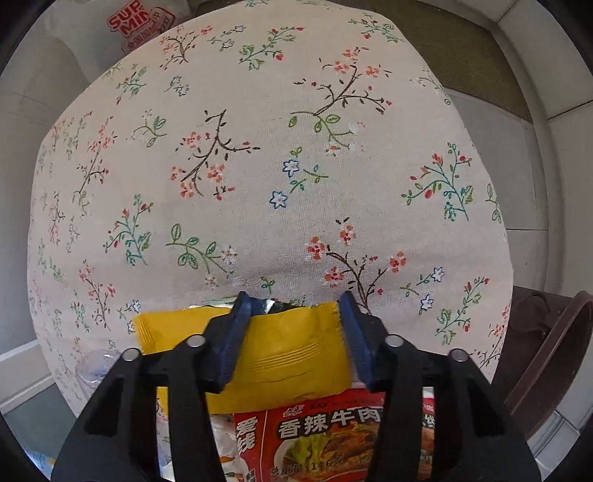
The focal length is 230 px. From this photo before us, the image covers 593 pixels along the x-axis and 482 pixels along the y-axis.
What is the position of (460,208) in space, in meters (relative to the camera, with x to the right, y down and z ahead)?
(0.096, -0.019, 0.108)

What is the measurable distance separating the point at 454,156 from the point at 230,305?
0.517ft

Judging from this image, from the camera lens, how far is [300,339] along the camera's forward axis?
0.101 metres

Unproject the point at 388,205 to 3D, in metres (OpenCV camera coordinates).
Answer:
(0.048, -0.019, 0.111)

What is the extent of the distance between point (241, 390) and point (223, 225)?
0.286 feet

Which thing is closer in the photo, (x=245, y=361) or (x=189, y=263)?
(x=245, y=361)

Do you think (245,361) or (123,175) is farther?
(123,175)

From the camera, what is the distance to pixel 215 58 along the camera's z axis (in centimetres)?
11.2

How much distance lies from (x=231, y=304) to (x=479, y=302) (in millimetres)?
157

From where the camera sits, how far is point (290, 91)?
4.38 inches

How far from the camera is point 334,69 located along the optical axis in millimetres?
109

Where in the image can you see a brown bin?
(549, 352)

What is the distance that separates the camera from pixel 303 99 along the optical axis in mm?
111

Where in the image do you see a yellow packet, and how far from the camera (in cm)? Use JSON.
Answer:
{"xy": [293, 352], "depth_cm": 9.9}

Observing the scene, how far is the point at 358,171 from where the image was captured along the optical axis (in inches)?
4.39

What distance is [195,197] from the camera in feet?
0.387

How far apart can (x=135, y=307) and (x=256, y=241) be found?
0.337ft

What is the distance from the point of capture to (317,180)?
113 millimetres

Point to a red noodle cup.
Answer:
(334, 434)
